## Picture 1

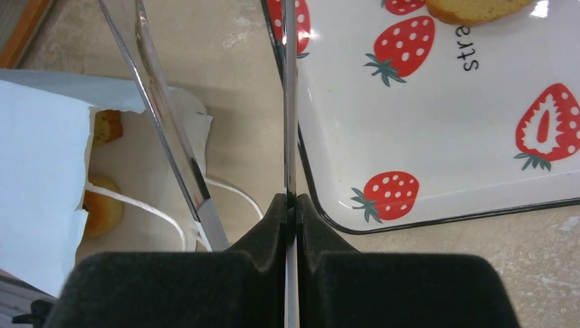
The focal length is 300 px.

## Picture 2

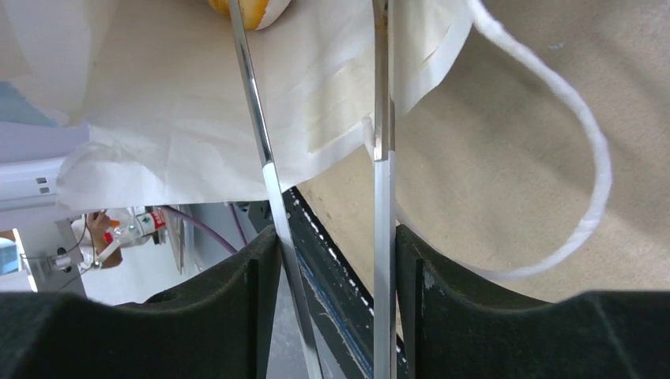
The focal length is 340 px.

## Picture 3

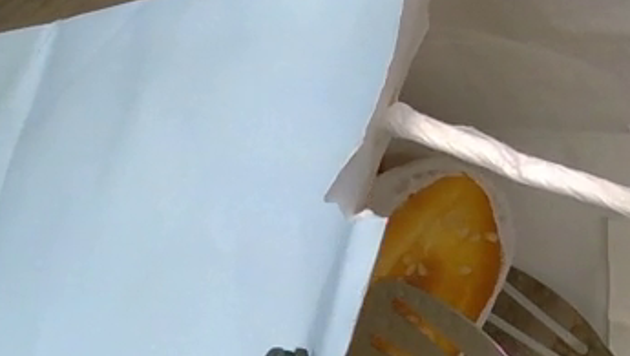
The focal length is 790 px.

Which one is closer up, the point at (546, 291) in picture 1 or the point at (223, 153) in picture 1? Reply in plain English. The closer one is the point at (546, 291) in picture 1.
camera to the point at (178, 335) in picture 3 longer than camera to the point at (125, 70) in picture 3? No.
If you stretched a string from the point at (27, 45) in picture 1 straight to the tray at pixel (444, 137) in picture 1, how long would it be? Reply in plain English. ~55 centimetres
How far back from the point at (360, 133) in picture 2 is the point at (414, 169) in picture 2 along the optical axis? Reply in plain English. It's 9 centimetres deeper.
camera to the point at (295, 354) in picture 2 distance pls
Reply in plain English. The depth is 47 centimetres.
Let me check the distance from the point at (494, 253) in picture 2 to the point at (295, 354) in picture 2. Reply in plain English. Approximately 37 centimetres.
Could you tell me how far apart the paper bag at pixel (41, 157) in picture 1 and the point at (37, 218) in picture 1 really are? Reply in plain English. approx 7 centimetres
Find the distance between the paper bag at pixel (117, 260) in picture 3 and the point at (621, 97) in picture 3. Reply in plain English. Just about 14 centimetres.
